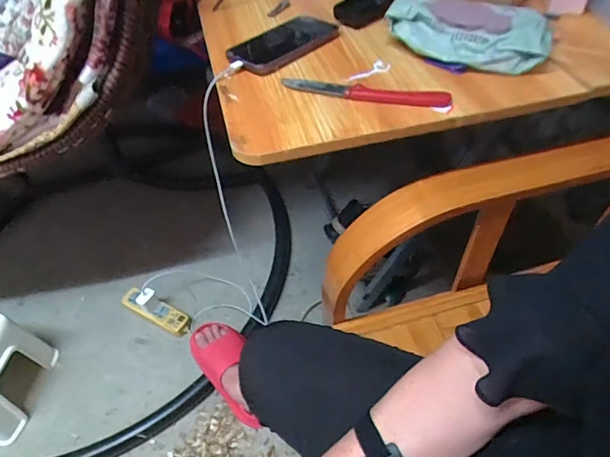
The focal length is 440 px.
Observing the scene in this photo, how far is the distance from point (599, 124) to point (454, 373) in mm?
987

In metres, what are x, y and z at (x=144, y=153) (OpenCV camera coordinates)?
(-0.560, -0.263, 1.540)

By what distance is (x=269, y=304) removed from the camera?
107.7 centimetres

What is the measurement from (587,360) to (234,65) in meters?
0.507

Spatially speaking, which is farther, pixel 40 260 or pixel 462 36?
pixel 40 260

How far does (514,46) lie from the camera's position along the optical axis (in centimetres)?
52.2

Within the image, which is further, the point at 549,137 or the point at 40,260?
the point at 40,260

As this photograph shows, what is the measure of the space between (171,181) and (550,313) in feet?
4.402

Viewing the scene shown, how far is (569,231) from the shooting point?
1.134 m

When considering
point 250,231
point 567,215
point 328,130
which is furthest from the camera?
point 250,231

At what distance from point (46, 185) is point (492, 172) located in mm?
1361

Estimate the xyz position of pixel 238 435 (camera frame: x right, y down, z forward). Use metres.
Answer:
(-0.137, 0.429, 0.911)

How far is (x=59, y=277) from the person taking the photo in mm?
1402

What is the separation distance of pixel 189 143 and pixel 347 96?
3.888ft

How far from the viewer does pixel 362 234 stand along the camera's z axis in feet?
1.953

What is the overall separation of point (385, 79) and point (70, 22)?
43.6 cm

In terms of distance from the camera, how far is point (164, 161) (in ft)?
5.059

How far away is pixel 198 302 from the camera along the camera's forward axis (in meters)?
1.138

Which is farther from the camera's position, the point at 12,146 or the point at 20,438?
the point at 20,438

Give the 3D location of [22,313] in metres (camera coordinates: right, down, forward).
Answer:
(-0.712, 0.215, 1.107)

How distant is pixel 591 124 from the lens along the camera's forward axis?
3.534 ft

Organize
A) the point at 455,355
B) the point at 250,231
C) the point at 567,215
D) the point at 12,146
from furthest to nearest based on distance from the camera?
the point at 250,231
the point at 567,215
the point at 12,146
the point at 455,355

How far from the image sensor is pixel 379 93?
1.710 ft
